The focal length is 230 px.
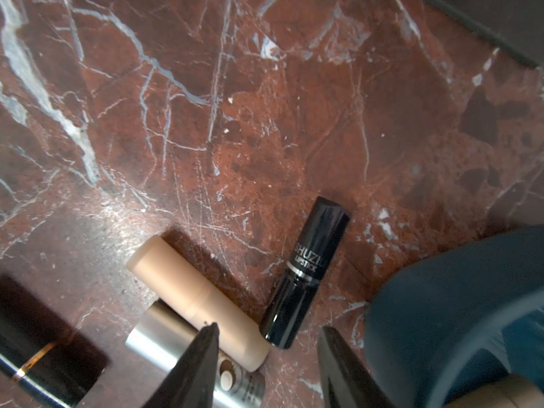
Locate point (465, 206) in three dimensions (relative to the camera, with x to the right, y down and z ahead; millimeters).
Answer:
(116, 1, 141)

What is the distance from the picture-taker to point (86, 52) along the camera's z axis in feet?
0.39

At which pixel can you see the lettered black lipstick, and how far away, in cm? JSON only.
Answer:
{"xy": [304, 272], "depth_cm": 11.6}

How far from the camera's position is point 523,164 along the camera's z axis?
141 mm

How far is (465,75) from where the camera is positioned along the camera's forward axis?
13.5 centimetres

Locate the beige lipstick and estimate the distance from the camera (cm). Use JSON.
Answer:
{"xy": [194, 300], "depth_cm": 11.7}

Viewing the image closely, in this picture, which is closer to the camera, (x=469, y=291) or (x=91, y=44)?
(x=469, y=291)

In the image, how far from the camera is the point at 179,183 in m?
0.13

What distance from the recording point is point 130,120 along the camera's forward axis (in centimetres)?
12.2

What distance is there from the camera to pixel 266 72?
126 millimetres

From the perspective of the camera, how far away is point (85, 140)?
12.1 cm

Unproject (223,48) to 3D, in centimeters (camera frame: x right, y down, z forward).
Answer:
(-2.6, -7.8, 12.3)

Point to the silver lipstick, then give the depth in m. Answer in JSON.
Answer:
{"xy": [159, 339], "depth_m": 0.115}

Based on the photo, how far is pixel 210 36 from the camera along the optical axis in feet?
0.40

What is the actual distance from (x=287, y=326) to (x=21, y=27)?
19.9 centimetres

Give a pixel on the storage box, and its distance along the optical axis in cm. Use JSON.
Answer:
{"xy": [442, 300], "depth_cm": 9.4}

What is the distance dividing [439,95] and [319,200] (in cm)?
9.1

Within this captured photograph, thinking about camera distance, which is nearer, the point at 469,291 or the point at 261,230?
the point at 469,291

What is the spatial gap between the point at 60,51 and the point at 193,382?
0.16 metres

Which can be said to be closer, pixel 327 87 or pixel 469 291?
pixel 469 291

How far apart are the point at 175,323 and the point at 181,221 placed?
51 millimetres
